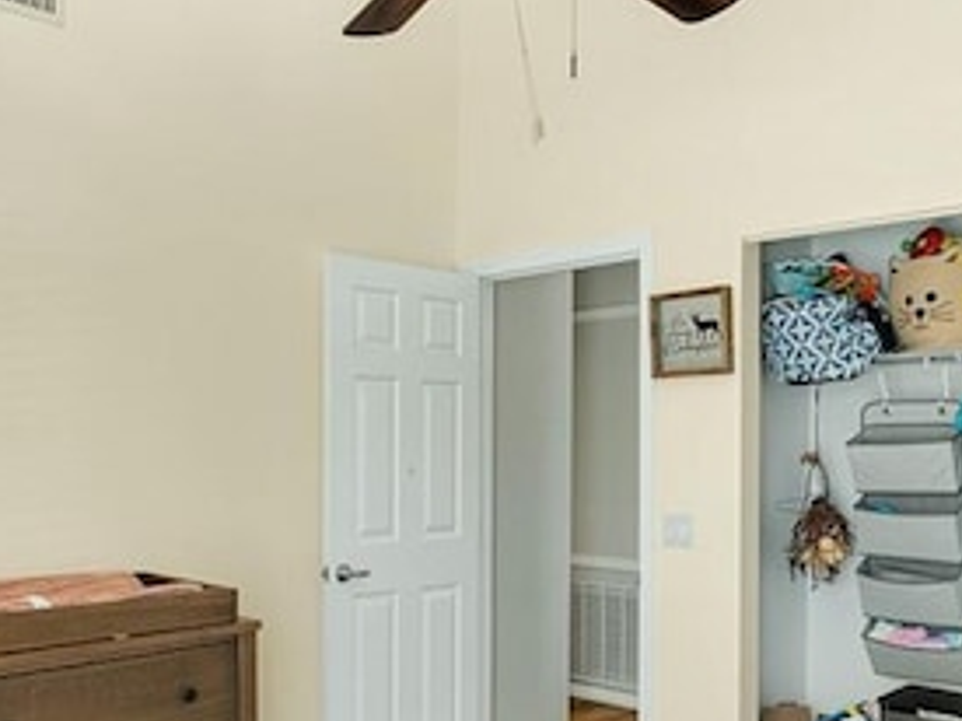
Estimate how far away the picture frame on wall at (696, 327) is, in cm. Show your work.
Edges: (691, 289), (691, 377)
True span ≈ 30.1 cm
Span in pixels = 377 - 289 = 88 px
Focal length ≈ 1060 px
Distance from the camera = focal length × true span / span in pixels = 1060 × 30.1 / 88 = 362.6 cm
